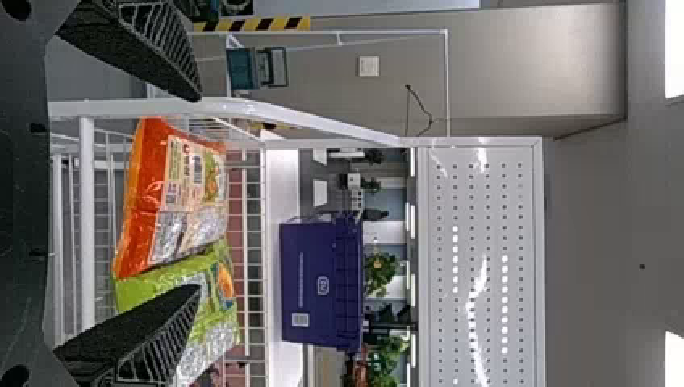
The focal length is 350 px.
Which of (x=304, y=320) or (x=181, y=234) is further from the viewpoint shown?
(x=304, y=320)

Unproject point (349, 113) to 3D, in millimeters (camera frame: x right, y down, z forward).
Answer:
(45, -502, 2236)

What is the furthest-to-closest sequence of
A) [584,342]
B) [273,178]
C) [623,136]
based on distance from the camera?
[584,342] → [623,136] → [273,178]

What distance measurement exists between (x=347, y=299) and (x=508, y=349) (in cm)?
88.9

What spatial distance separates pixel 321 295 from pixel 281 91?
1.420 meters

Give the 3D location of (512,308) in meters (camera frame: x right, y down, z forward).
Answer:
(0.269, 0.185, 0.549)

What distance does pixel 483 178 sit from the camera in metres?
0.541

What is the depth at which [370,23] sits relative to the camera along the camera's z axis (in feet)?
7.229

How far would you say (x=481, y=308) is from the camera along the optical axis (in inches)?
21.68

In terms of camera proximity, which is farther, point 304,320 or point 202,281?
point 304,320

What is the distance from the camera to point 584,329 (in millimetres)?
2409

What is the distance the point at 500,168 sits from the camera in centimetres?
53.8

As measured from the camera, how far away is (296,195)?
5.599 ft

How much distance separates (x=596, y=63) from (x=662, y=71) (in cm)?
32.0

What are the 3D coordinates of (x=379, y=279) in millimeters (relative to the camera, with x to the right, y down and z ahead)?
(940, 2187, 8711)

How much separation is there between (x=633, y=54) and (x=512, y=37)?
0.674 metres

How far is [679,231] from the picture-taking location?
1.684 metres

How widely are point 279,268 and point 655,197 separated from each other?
6.487ft

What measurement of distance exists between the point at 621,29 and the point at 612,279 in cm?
150.4

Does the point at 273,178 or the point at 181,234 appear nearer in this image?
the point at 181,234

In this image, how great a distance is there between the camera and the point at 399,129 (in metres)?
2.249

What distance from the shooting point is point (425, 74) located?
2.169m

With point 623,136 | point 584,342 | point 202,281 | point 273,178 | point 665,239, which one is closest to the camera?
point 202,281
